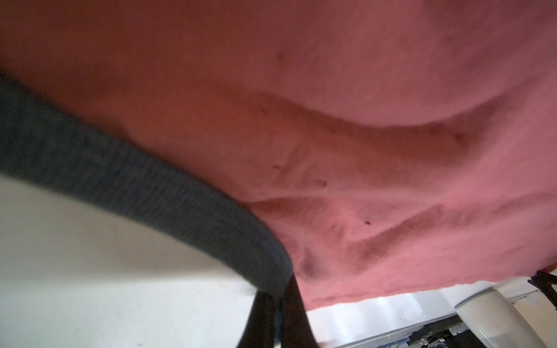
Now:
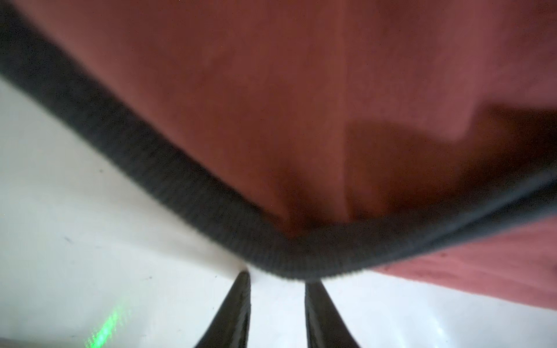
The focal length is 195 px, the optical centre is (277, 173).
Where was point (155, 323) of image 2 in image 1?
out of view
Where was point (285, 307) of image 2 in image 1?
[186, 328]
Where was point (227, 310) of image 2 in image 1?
on the gripper
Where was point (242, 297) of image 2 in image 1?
on the gripper
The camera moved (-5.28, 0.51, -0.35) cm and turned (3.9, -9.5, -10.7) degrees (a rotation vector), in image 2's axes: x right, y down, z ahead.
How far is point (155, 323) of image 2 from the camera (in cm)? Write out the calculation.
Same point in image 1: out of view, so can't triangulate
Depth by eye ≈ 13.2 cm
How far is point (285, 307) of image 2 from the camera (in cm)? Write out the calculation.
Same point in image 1: (186, 328)
Lens distortion: small, but non-square pixels can throw off triangulation
Depth by eye ≈ 11.6 cm
